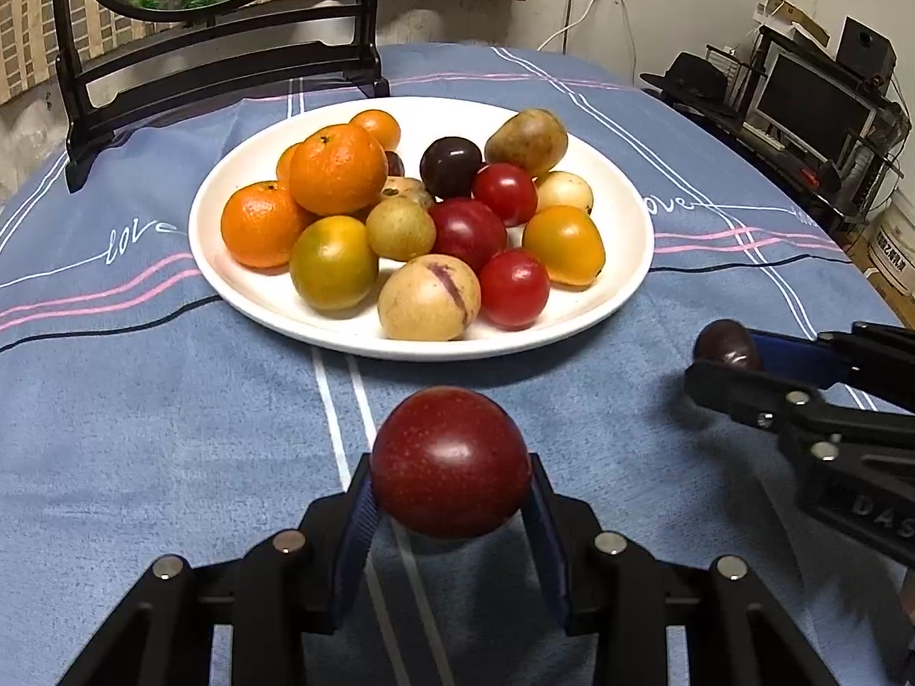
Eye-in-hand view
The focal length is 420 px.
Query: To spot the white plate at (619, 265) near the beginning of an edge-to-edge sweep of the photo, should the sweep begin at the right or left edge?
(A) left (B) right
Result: (B)
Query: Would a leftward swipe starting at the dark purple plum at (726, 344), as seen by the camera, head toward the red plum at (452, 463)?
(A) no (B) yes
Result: (B)
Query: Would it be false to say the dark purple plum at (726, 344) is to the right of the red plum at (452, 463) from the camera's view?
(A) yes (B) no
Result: (B)
